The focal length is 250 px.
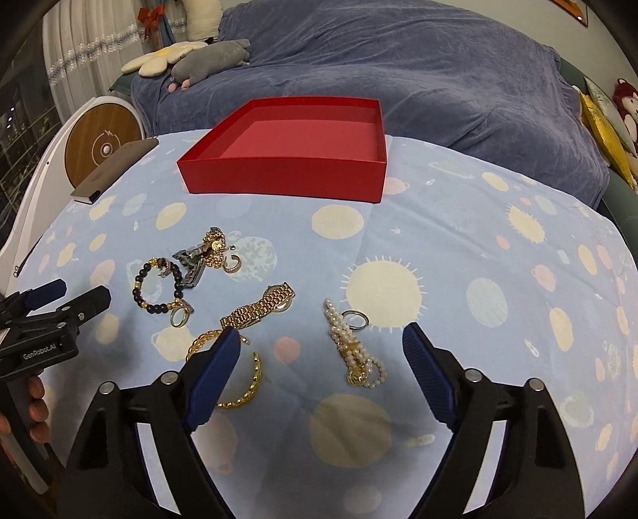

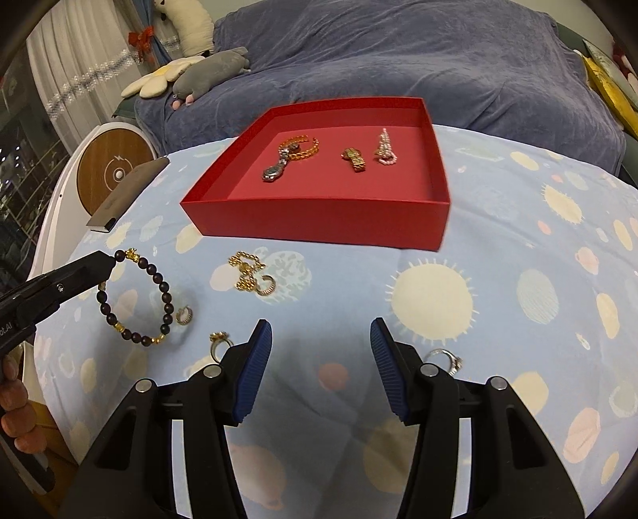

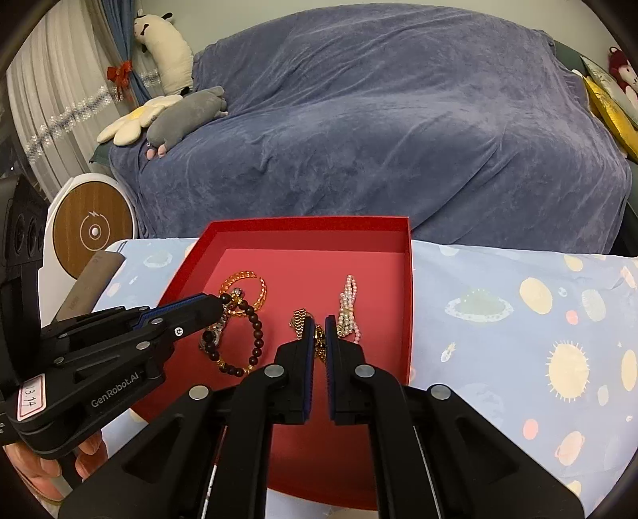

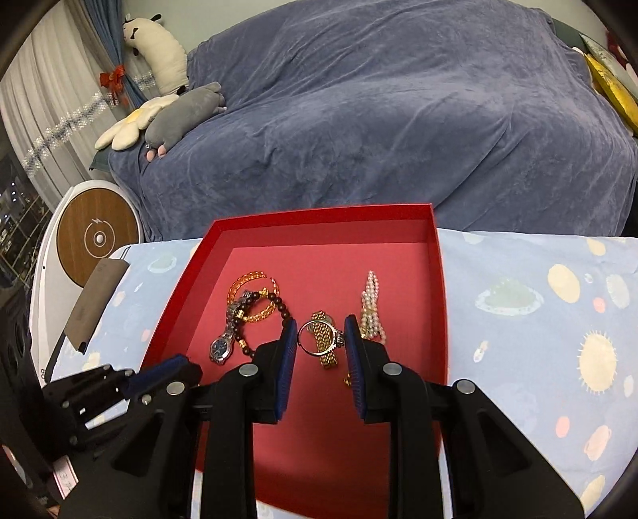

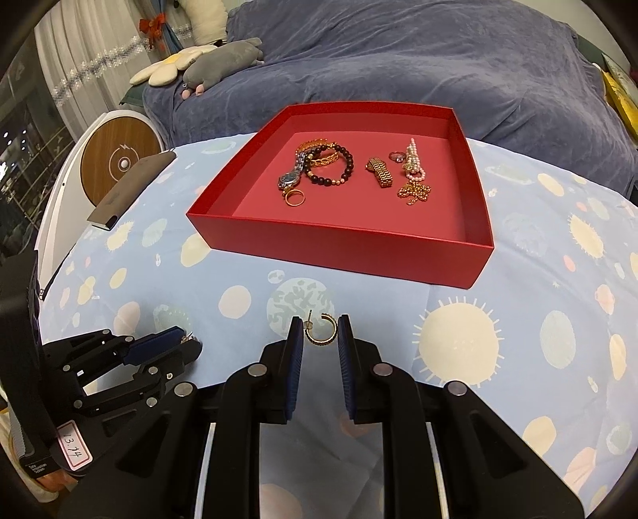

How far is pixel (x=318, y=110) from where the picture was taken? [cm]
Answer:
31.1 cm
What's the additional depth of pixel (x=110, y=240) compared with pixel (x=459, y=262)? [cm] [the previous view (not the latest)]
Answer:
59.2 cm
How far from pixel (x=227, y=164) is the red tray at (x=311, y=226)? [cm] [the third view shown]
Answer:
61.1 cm
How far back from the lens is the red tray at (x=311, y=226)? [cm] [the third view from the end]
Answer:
26.3 cm
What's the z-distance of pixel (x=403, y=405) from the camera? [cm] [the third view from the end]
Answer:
6.0 cm
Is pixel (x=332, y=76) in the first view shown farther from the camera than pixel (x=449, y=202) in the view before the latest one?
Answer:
yes
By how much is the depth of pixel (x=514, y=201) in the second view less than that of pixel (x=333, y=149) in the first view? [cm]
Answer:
13.3 cm
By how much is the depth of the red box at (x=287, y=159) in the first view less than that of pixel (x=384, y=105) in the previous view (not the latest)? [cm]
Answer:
30.4 cm
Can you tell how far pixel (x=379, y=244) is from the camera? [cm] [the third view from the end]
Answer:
25.9 cm
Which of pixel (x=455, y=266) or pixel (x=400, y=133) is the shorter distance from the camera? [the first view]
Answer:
pixel (x=455, y=266)
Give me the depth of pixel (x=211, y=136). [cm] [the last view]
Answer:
87.6 cm
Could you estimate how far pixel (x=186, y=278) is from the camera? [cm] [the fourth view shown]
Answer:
23.0 cm
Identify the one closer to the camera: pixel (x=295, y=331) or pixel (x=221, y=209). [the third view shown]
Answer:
pixel (x=295, y=331)
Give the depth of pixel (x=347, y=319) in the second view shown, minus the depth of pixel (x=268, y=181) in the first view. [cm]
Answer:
-8.5 cm
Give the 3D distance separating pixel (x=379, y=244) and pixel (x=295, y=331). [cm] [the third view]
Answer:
12.5 cm
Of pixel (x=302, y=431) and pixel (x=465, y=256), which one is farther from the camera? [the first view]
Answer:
pixel (x=465, y=256)
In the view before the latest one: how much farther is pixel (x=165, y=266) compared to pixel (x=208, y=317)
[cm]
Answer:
8.4 cm
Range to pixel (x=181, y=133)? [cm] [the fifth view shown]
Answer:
90.1 cm
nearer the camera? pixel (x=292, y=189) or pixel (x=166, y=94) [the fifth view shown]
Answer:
pixel (x=292, y=189)
